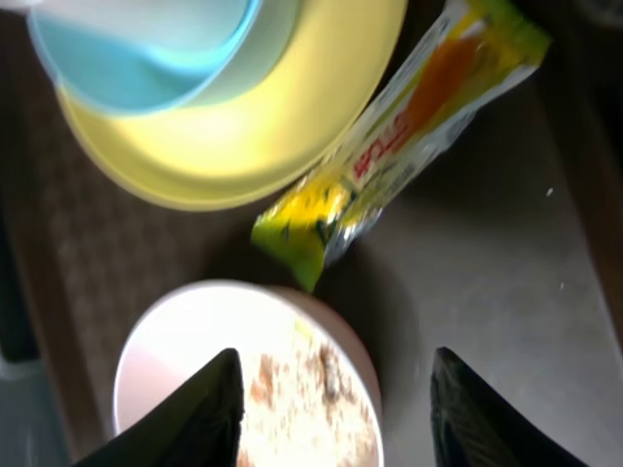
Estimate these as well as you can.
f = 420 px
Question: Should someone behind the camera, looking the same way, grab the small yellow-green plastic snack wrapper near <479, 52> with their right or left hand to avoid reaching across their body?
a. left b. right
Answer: b. right

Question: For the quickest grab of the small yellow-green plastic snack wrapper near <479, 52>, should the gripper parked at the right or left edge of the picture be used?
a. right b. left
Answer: a. right

